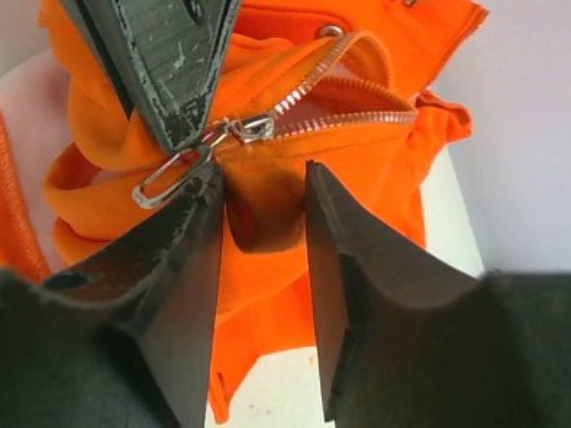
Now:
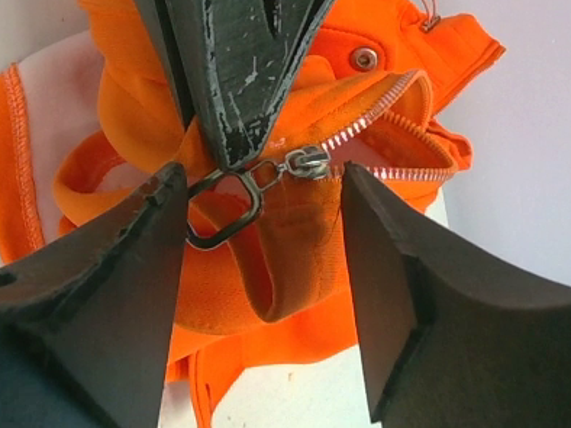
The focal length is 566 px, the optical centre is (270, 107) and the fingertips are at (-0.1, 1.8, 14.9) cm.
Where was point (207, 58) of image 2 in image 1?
[129, 49]
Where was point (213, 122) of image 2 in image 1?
[148, 108]
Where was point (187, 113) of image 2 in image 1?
[127, 105]
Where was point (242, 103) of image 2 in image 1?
[175, 87]
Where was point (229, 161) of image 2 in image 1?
[171, 143]
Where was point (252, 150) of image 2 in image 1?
[193, 130]
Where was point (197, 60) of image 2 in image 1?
[121, 52]
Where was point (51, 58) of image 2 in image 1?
[24, 76]
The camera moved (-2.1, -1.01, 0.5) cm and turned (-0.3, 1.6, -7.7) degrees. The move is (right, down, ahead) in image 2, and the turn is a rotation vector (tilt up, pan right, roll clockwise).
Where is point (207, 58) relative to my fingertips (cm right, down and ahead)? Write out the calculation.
Same point in image 1: (129, 49)
Lens distortion: small
Corrected for the turn = (129, 49) rotated by (0.3, -1.6, 7.7) degrees = (121, 26)
Shift in x = 121 - 207 = -86 px
Pixels from centre = 121 - 270 = -149 px
Depth = (focal length * move right - pixels from centre * move ahead) / shift = (566 * (-2.1) - (-149) * 0.5) / (-86) = (-1188.6 - (-74.5)) / (-86) = -1114.1 / (-86) = 13.0 cm
Right of the camera = (x - centre x) * depth / focal length = (207 - 270) * 13.0 / 566 = -1.4 cm
Down from the camera = (y - centre y) * depth / focal length = (58 - 107) * 13.0 / 566 = -1.1 cm
Offset = (right, down, depth) - fingertips = (-1.4, -1.1, 13.0) - (-0.1, 1.8, 14.9) = (-1.3, -2.9, -1.9) cm
Between the fingers? no
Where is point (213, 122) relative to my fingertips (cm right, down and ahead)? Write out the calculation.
Same point in image 1: (148, 108)
Lens distortion: small
Corrected for the turn = (148, 108) rotated by (0.3, -1.6, 7.7) degrees = (133, 88)
Shift in x = 133 - 213 = -80 px
Pixels from centre = 133 - 270 = -137 px
Depth = (focal length * move right - pixels from centre * move ahead) / shift = (566 * (-2.1) - (-137) * 0.5) / (-80) = (-1188.6 - (-68.5)) / (-80) = -1120.1 / (-80) = 14.0 cm
Right of the camera = (x - centre x) * depth / focal length = (213 - 270) * 14.0 / 566 = -1.4 cm
Down from the camera = (y - centre y) * depth / focal length = (122 - 107) * 14.0 / 566 = 0.4 cm
Offset = (right, down, depth) - fingertips = (-1.4, 0.4, 14.0) - (-0.1, 1.8, 14.9) = (-1.3, -1.4, -0.9) cm
Between the fingers? maybe
